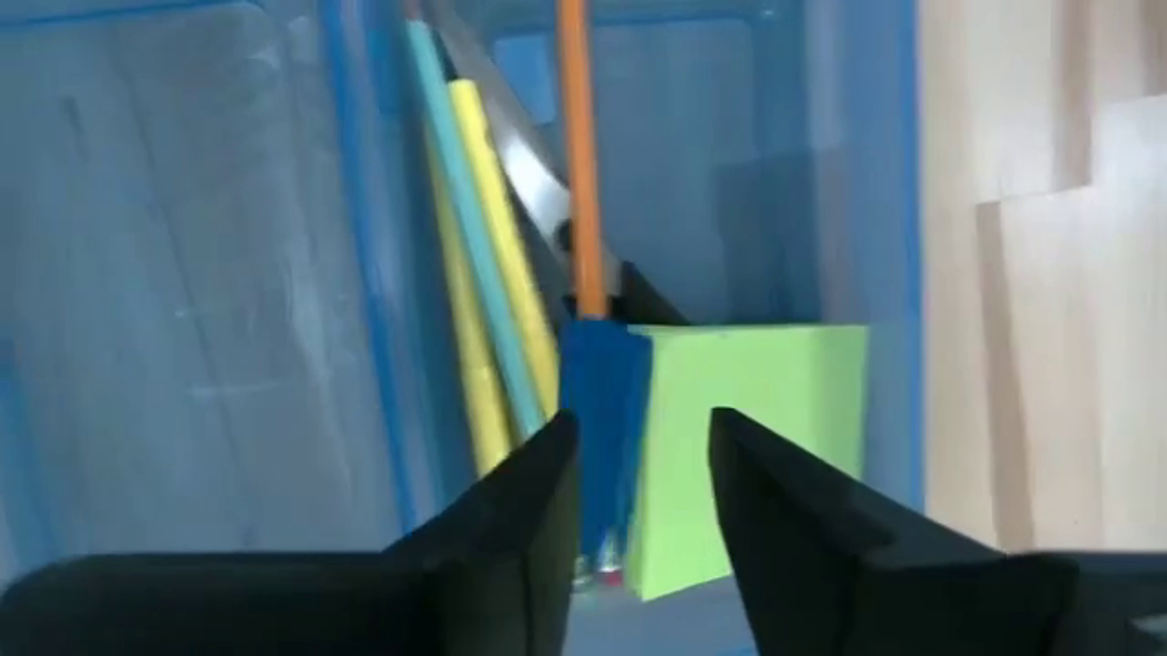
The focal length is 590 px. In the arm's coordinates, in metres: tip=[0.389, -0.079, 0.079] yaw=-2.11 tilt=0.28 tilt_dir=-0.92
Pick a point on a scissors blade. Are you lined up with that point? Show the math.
Scissors blade: pixel (520, 155)
Where the gripper would land: (607, 386)
Error right in the picture ≈ -0.023 m
Error up in the picture ≈ 0.066 m
Picture right, in the arm's axes = (cos(yaw), sin(yaw)) = (cos(-2.11), sin(-2.11)) = (-0.513, -0.858)
Picture up, in the arm's axes = (-sin(yaw), cos(yaw)) = (0.858, -0.513)
Move = error right × picture right + error up × picture up = -0.023 × (-0.513, -0.858) + 0.066 × (0.858, -0.513) = (0.068, -0.014) m
Target = tip + move = (0.389, -0.079) + (0.068, -0.014) = (0.457, -0.093) m
Distance to move = √(0.068² + (-0.014)²) = 0.069 m
Lined up (within 0.02 m)? 0.069 ≥ 0.02, so no
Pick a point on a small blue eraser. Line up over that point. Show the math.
Small blue eraser: pixel (602, 420)
Where the gripper would land: (607, 386)
Error right in the picture ≈ -0.001 m
Error up in the picture ≈ -0.010 m
Picture right, in the arm's axes = (cos(yaw), sin(yaw)) = (cos(-2.11), sin(-2.11)) = (-0.513, -0.858)
Picture up, in the arm's axes = (-sin(yaw), cos(yaw)) = (0.858, -0.513)
Move = error right × picture right + error up × picture up = -0.001 × (-0.513, -0.858) + (-0.010) × (0.858, -0.513) = (-0.008, 0.006) m
Target = tip + move = (0.389, -0.079) + (-0.008, 0.006) = (0.381, -0.073) m
Distance to move = √((-0.008)² + 0.006²) = 0.010 m
Lined up to begin with (within 0.02 m)? 0.010 < 0.02, so yes
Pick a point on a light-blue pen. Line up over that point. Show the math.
Light-blue pen: pixel (480, 235)
Where the gripper would land: (607, 386)
Error right in the picture ≈ -0.034 m
Error up in the picture ≈ 0.041 m
Picture right, in the arm's axes = (cos(yaw), sin(yaw)) = (cos(-2.11), sin(-2.11)) = (-0.513, -0.858)
Picture up, in the arm's axes = (-sin(yaw), cos(yaw)) = (0.858, -0.513)
Move = error right × picture right + error up × picture up = -0.034 × (-0.513, -0.858) + 0.041 × (0.858, -0.513) = (0.053, 0.008) m
Target = tip + move = (0.389, -0.079) + (0.053, 0.008) = (0.442, -0.071) m
Distance to move = √(0.053² + 0.008²) = 0.054 m
Lined up to begin with (within 0.02 m)? 0.054 ≥ 0.02, so no
